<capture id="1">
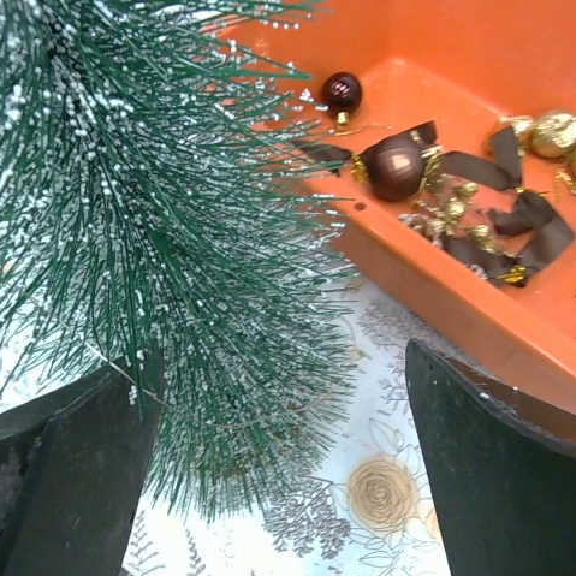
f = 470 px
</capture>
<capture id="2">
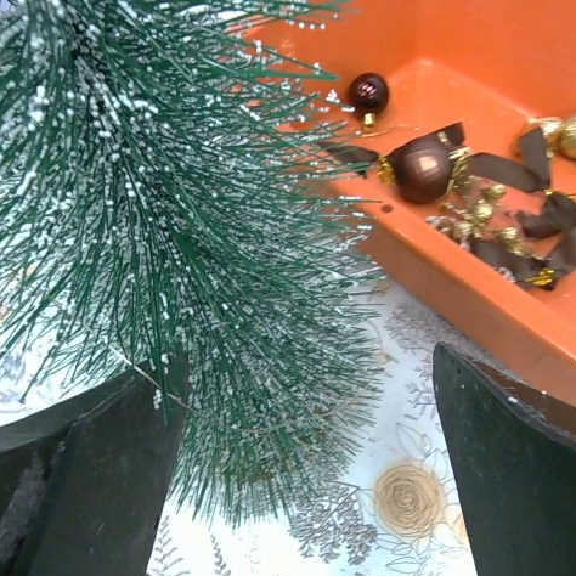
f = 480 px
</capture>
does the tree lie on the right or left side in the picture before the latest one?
left
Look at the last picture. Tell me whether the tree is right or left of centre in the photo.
left
